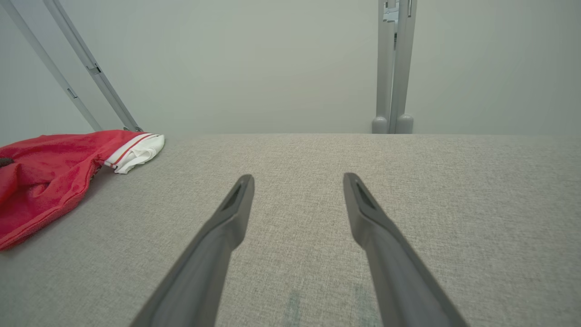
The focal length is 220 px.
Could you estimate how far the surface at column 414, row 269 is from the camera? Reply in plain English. The surface at column 414, row 269 lies at roughly 6.5cm from the camera.
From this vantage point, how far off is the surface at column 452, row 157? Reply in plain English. Seen from the camera, the surface at column 452, row 157 lies at a depth of 25.4cm.
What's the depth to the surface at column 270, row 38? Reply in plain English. The camera is separated from the surface at column 270, row 38 by 57.2cm.
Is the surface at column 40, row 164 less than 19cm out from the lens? no
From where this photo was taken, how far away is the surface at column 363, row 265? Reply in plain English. Along the camera's viewing axis, the surface at column 363, row 265 is 17.0cm out.
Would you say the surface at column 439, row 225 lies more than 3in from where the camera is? yes
